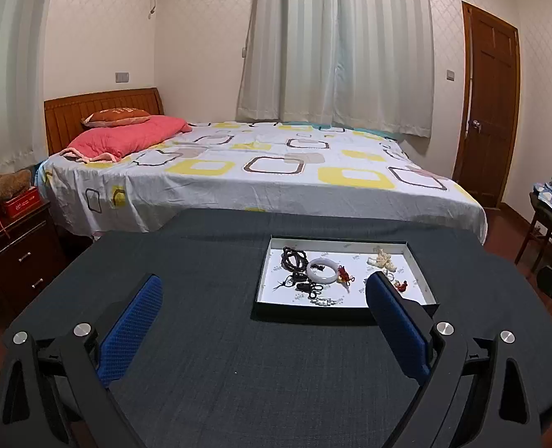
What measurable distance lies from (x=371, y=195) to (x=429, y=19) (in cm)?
201.5

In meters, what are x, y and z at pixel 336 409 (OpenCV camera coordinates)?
(0.081, 0.243, 0.263)

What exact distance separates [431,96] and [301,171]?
1.720m

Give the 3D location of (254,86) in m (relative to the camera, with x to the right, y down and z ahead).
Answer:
(-0.167, -1.126, 1.885)

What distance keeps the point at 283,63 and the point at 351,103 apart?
0.642m

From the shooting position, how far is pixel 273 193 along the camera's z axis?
79.6cm

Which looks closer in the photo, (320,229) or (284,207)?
(320,229)

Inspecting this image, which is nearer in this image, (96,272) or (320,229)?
(96,272)

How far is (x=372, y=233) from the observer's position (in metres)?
0.678

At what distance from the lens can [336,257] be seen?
0.559 meters

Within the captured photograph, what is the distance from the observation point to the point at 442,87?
1.661 meters

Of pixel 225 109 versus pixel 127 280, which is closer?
pixel 127 280

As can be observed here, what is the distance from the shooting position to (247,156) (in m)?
1.084

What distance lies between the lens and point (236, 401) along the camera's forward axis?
273mm

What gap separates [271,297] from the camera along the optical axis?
0.451m

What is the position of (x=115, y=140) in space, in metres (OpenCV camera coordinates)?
(-0.845, -0.426, 1.098)

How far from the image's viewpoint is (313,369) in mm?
322

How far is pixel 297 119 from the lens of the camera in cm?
196.5

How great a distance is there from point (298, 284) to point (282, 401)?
0.234 meters

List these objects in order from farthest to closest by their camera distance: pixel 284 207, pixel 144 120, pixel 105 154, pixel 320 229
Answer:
1. pixel 144 120
2. pixel 105 154
3. pixel 284 207
4. pixel 320 229

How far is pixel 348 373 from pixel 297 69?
2033 millimetres

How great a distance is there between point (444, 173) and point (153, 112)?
2.814m

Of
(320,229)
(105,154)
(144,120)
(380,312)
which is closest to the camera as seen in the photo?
(380,312)
